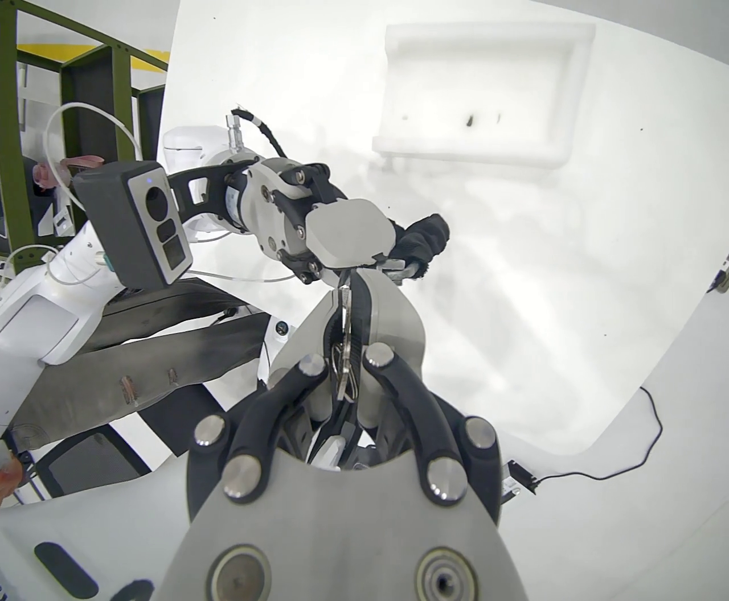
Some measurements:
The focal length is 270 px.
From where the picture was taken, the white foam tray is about 353 millimeters away.
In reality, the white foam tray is 184 millimeters wide.
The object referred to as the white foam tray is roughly 264 millimeters long.
